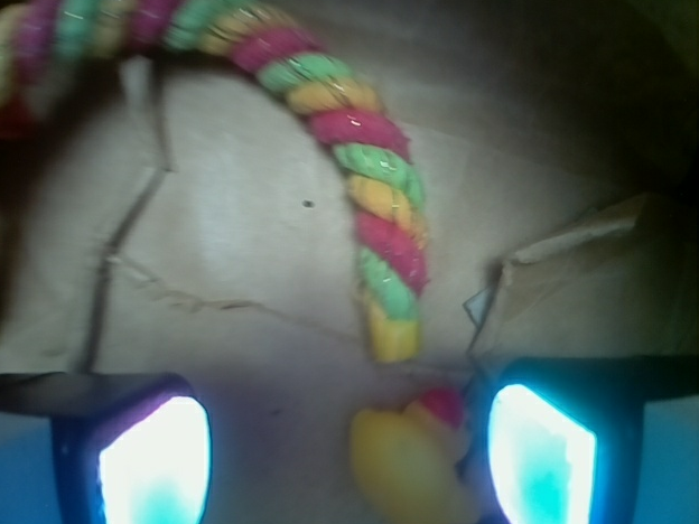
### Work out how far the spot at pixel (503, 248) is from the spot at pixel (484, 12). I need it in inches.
2.4

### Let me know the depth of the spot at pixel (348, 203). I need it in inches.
4.1

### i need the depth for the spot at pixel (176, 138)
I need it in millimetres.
102

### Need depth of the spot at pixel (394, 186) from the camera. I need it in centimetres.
8.9

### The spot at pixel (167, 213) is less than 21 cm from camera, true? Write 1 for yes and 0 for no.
1

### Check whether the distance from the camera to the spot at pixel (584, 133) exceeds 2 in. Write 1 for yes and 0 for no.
1

